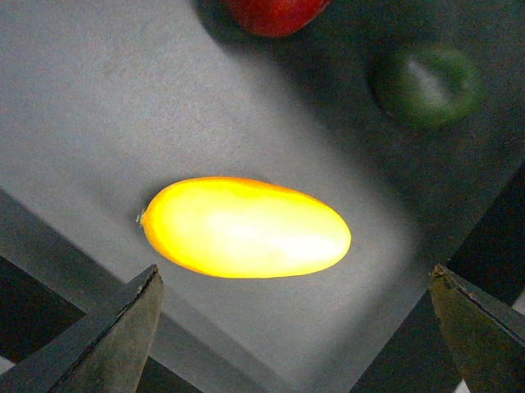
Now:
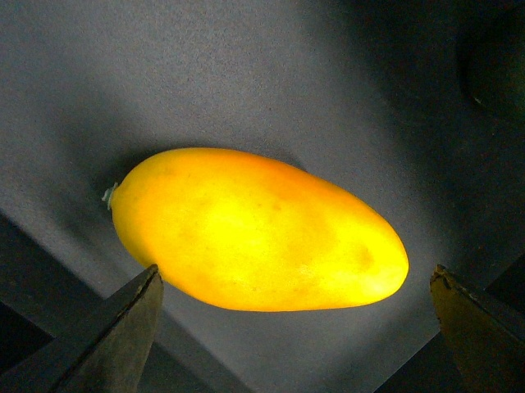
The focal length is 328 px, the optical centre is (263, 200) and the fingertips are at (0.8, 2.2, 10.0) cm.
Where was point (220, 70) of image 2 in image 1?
[199, 126]
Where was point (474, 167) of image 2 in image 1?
[406, 162]
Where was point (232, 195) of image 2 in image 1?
[216, 203]
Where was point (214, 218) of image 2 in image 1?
[209, 221]
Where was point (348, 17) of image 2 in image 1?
[281, 76]
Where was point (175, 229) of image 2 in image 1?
[185, 232]
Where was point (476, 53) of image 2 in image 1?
[376, 83]
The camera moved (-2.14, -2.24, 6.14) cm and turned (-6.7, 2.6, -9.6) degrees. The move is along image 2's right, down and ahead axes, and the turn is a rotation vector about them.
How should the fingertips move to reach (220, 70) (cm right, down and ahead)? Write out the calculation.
In image 1: (199, 126)
Lens distortion: small
Corrected for the turn = (199, 126) rotated by (6.7, -2.6, 9.6) degrees = (198, 72)
Shift in x = 198 − 220 = -22 px
Pixels from centre = 198 − 263 = -65 px
Depth = (focal length × move right − pixels from centre × move ahead) ÷ shift = (328 × (-2.14) − (-65) × 6.14) ÷ (-22) = (-701.92 − (-399.1)) ÷ (-22) = -302.82 ÷ (-22) = 13.8 cm
Right of the camera = (x − centre x) × depth ÷ focal length = (220 − 263) × 13.8 ÷ 328 = -1.8 cm
Down from the camera = (y − centre y) × depth ÷ focal length = (70 − 200) × 13.8 ÷ 328 = -5.5 cm
Offset = (right, down, depth) − fingertips = (-1.8, -5.5, 13.8) − (0.8, 2.2, 10.0) = (-2.6, -7.7, 3.8) cm
Between the fingers? no
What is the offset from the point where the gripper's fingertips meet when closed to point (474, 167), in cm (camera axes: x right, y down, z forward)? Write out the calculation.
In image 1: (406, 162)
Lens distortion: small
Corrected for the turn = (406, 162) rotated by (6.7, -2.6, 9.6) degrees = (398, 147)
Shift in x = 398 − 474 = -76 px
Pixels from centre = 398 − 263 = 135 px
Depth = (focal length × move right − pixels from centre × move ahead) ÷ shift = (328 × (-2.14) − 135 × 6.14) ÷ (-76) = (-701.92 − 828.9) ÷ (-76) = -1530.82 ÷ (-76) = 20.1 cm
Right of the camera ≈ 13.1 cm
Down from the camera ≈ -2.1 cm
Offset = (right, down, depth) − fingertips = (13.1, -2.1, 20.1) − (0.8, 2.2, 10.0) = (12.3, -4.3, 10.1) cm
Between the fingers? no
